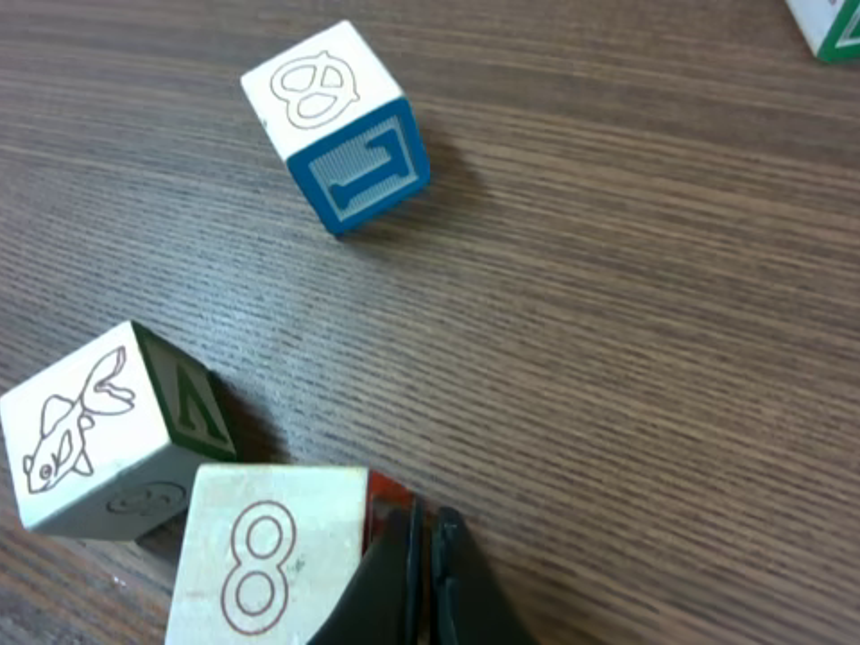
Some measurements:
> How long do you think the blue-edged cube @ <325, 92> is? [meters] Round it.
0.04
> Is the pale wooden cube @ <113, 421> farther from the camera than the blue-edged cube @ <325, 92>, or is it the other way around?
blue-edged cube
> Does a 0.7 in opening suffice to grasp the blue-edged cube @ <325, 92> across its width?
Nope
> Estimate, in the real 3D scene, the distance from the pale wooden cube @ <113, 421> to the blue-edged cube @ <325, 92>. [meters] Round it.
0.08
